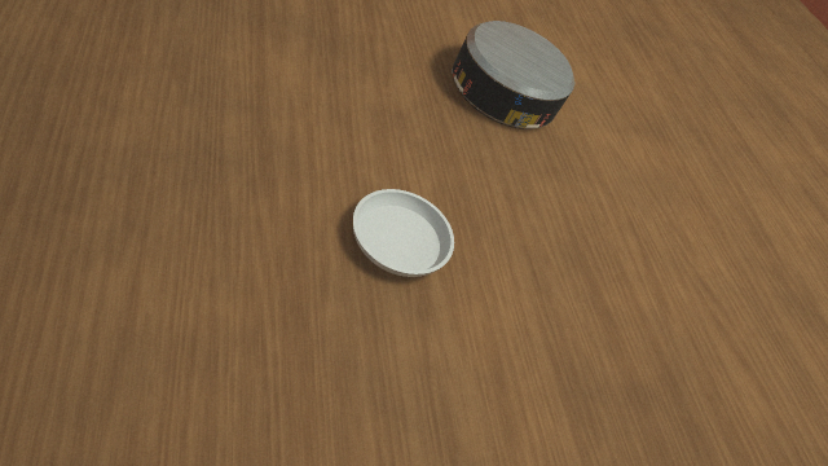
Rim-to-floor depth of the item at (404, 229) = 0.3 inches
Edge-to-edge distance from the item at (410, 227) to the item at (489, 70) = 4.4 inches
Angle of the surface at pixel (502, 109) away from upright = 0 deg
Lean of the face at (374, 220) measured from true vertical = 90 deg
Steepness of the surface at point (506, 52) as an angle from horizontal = 0 deg
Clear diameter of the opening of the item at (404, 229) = 2.1 inches
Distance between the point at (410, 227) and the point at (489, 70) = 5.4 inches
